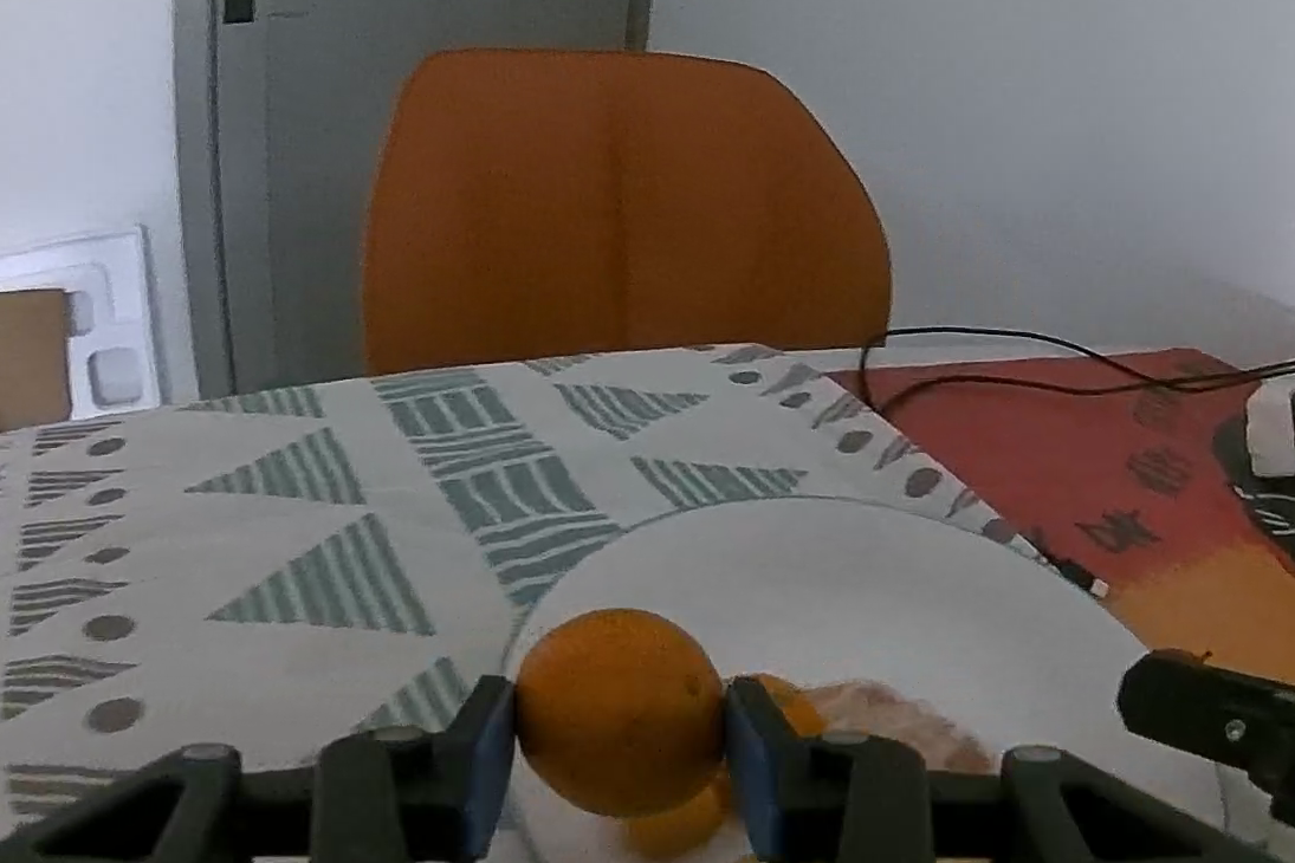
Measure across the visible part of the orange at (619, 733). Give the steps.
Real span ≈ 3.4 cm
Edges: (619, 609), (619, 816)
Apparent span = 816 − 609 = 207 px
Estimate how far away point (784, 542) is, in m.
0.293
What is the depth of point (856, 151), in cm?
113.1
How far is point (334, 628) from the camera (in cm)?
27.6
